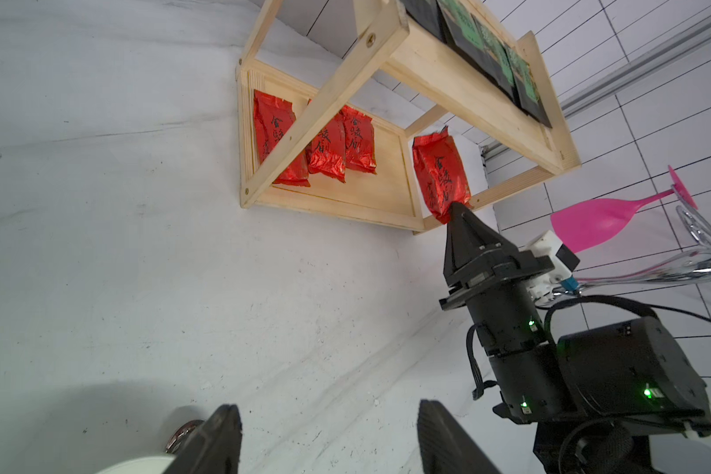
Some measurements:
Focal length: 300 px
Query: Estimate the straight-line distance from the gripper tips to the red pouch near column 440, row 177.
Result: 10.9 inches
